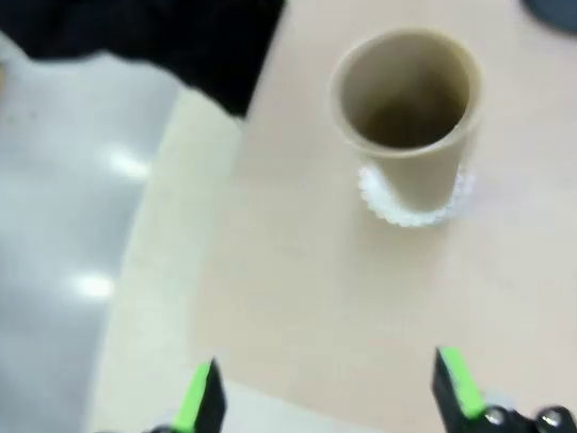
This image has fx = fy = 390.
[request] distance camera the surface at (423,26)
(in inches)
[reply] 14.9 inches
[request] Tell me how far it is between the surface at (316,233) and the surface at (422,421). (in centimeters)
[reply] 19.9 centimeters
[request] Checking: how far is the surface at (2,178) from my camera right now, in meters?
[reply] 2.154 meters
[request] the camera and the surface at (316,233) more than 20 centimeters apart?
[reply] Yes
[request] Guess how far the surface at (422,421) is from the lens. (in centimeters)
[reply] 28.7 centimeters
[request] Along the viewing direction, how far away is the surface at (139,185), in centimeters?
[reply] 165.0 centimeters
